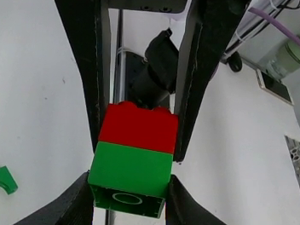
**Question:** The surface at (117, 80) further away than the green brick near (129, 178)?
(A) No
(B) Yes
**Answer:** (B)

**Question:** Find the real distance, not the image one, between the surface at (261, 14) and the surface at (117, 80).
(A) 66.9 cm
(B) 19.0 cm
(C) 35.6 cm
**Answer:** (C)

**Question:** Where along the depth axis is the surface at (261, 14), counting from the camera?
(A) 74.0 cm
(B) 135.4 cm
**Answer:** (A)

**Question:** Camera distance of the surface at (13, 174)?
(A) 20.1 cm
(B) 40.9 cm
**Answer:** (B)

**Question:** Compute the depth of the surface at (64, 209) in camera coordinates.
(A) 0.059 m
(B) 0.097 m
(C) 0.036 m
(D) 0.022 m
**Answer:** (B)

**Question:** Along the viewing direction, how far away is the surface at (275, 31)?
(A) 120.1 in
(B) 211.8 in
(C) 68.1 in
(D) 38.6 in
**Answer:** (D)

